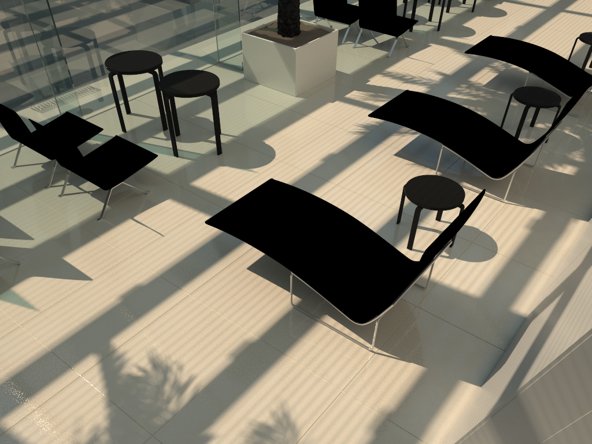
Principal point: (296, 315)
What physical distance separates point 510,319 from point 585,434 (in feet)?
6.58

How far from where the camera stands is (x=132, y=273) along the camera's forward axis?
4638mm

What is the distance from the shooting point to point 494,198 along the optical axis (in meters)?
5.51

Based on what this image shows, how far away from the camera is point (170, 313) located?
4.30 m

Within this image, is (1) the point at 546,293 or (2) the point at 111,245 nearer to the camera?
(1) the point at 546,293

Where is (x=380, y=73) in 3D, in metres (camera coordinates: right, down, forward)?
(1.31, -3.77, 7.85)

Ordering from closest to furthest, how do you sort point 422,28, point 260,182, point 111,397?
point 111,397 → point 260,182 → point 422,28

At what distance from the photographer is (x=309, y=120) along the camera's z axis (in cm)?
675

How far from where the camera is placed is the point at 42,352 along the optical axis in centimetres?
399

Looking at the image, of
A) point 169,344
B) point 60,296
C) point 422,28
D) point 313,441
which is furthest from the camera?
point 422,28

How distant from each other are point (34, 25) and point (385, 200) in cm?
435

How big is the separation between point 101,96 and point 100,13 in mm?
972

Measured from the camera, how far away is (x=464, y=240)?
5.02 meters

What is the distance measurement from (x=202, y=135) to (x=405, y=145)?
258 centimetres

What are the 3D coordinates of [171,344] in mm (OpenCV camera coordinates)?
(-1005, 230, 4066)

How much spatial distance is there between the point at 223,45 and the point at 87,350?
5.87 meters

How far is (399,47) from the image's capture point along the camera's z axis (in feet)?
28.3

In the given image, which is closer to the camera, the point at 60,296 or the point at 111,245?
the point at 60,296

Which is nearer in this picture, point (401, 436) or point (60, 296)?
point (401, 436)

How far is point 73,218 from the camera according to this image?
205 inches

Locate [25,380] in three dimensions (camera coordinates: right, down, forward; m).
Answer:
(-2.04, 0.49, 3.81)

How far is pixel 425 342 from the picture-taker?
13.5 feet

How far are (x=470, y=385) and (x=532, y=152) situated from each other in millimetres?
2648
